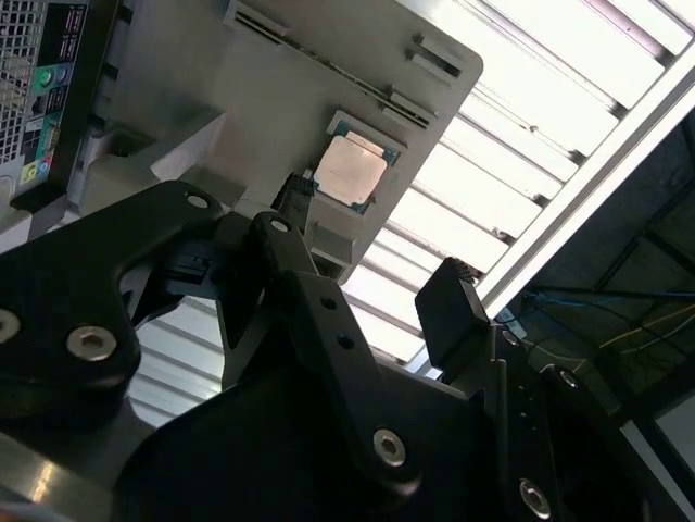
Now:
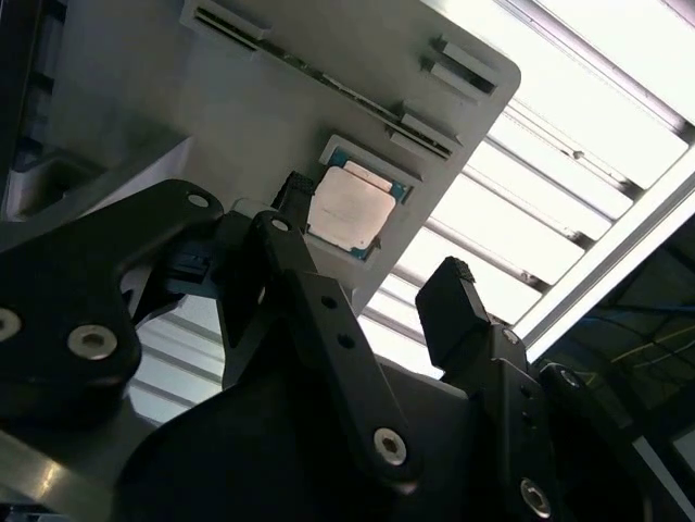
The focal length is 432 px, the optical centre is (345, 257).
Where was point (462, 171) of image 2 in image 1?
[439, 141]
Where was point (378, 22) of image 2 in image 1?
[372, 22]
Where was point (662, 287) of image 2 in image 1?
[647, 275]
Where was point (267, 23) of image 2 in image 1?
[287, 23]
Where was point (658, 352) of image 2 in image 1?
[646, 338]
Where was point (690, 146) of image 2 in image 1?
[620, 120]
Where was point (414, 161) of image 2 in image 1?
[400, 130]
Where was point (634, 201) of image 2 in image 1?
[579, 166]
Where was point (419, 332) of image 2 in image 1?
[408, 280]
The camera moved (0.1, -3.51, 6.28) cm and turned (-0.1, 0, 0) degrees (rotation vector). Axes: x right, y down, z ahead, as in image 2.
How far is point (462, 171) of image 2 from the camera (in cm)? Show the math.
Same point in image 1: (439, 141)
Lens distortion: small
With the camera's turn undone = (439, 141) rotated by (0.1, 0, 0) degrees = (439, 140)
Disparity in y = 140 - 171 = -31 px
Pixels from centre = 140 - 257 = -117 px
Depth = (focal length * move down - pixels from centre * move ahead) / disparity = (432 * (-3.51) - (-117) * 6.28) / (-31) = (-1516.32 - (-734.76)) / (-31) = -781.56 / (-31) = 25.2 cm
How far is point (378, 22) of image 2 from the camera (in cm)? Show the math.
Same point in image 1: (372, 22)
Lens distortion: small
With the camera's turn undone = (372, 22) rotated by (0.1, 0, 0) degrees = (372, 21)
Disparity in x = 372 - 378 = -6 px, too small to triangulate
Depth by eye ≈ 20.9 cm
